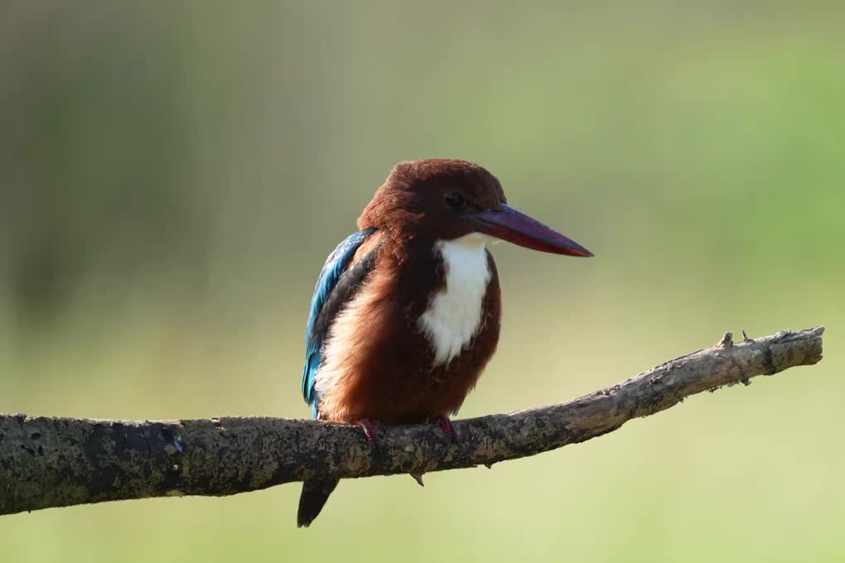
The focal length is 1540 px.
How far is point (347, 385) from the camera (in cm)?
70.5
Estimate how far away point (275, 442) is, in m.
0.622
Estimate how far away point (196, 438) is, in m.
0.602
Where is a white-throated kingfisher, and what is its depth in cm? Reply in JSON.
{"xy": [412, 302], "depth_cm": 69.5}
